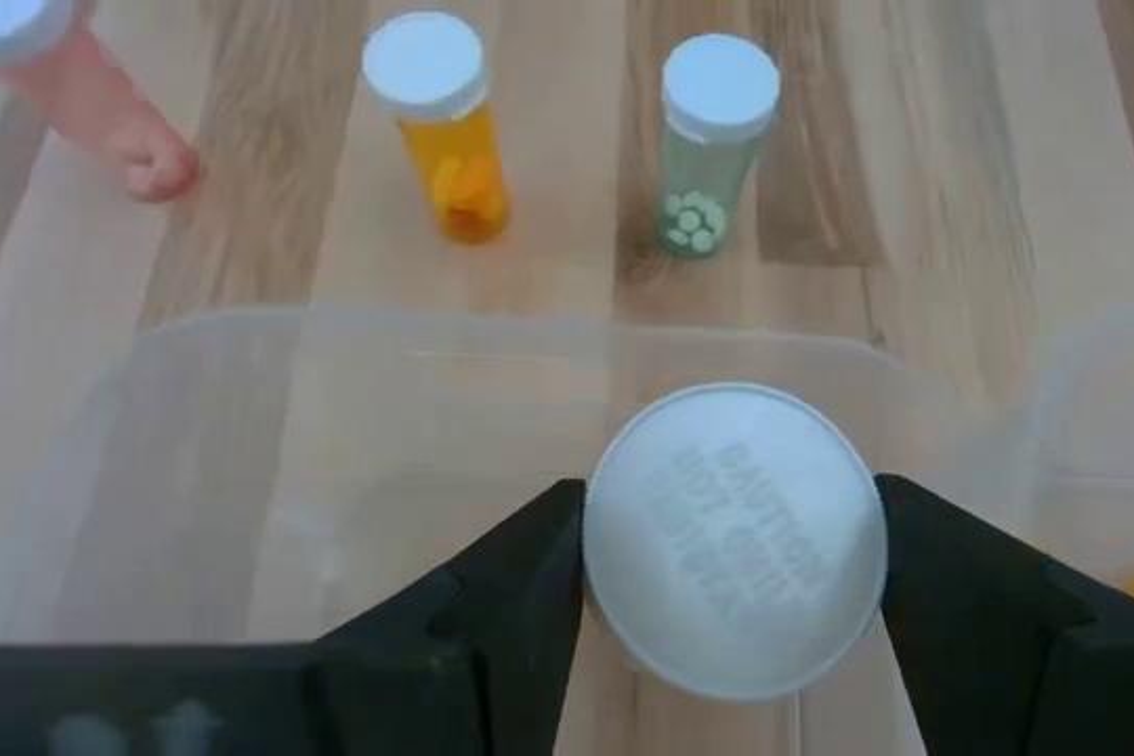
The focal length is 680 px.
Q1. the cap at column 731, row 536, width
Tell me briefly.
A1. 4.1 cm

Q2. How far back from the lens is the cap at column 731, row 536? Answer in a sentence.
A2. That's 9.1 cm.

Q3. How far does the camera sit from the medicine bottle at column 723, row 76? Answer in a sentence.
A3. The medicine bottle at column 723, row 76 sits about 15.2 cm away.

